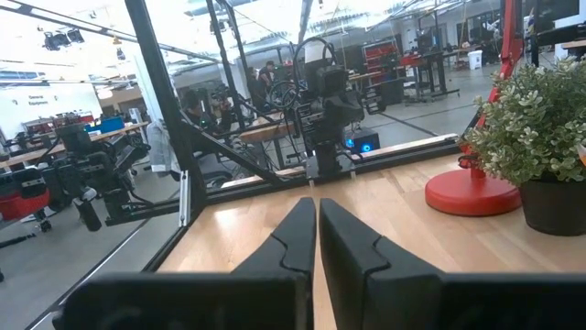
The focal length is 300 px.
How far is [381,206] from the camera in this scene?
0.555 metres

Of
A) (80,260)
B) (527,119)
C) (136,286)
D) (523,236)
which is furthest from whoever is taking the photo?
(80,260)

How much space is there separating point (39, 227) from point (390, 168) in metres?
4.768

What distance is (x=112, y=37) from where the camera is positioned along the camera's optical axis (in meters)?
4.631

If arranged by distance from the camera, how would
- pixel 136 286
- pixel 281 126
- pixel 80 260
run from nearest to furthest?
pixel 136 286 → pixel 281 126 → pixel 80 260

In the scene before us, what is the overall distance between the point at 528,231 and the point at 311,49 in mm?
488

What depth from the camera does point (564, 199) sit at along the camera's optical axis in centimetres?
34.8

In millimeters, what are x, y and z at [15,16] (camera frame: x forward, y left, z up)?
(4039, 3776, 2004)

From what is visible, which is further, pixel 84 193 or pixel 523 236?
pixel 84 193

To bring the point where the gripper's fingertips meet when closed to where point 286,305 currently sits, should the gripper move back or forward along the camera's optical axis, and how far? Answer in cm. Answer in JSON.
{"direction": "back", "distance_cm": 7.4}

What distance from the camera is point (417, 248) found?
411 millimetres

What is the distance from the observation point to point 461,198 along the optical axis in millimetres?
460

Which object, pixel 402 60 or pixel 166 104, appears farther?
pixel 402 60

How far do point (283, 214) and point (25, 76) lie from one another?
525.9cm

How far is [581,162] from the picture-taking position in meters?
0.291

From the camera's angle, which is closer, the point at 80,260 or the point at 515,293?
the point at 515,293

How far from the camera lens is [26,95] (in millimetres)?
4121

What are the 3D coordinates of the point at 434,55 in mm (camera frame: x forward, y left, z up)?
(4491, -2173, 1637)

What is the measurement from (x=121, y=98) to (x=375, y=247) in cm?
557.6

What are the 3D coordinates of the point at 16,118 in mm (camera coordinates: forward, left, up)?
(4008, 3752, 603)

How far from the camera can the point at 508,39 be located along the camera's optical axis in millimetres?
516

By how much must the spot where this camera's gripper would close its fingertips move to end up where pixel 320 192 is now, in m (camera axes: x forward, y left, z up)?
(0.582, -0.055, -0.050)

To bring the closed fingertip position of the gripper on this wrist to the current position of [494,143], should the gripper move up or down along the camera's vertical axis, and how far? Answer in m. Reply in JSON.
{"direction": "up", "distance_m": 0.042}

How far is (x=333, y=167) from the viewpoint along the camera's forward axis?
75.6 centimetres

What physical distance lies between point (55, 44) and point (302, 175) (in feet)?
17.469

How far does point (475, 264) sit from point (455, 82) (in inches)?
190.32

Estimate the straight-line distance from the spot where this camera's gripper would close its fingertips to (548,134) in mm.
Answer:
331
